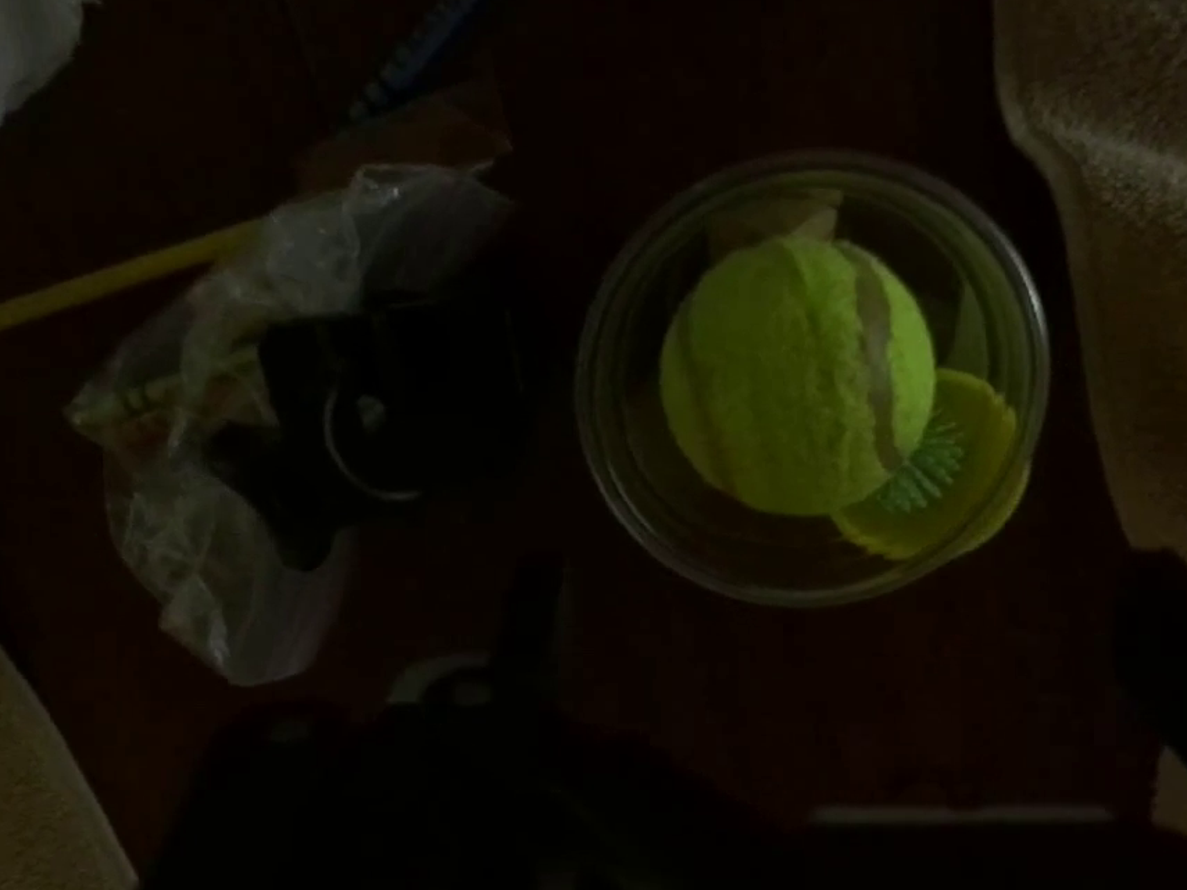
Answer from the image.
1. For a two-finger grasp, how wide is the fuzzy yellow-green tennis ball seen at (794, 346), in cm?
about 4.8 cm
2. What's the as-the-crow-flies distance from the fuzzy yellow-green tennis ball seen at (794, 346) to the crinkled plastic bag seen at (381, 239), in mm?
about 132 mm
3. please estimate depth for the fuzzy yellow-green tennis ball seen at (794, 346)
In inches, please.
about 6.7 in
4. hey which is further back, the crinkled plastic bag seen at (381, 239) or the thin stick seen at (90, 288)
the thin stick
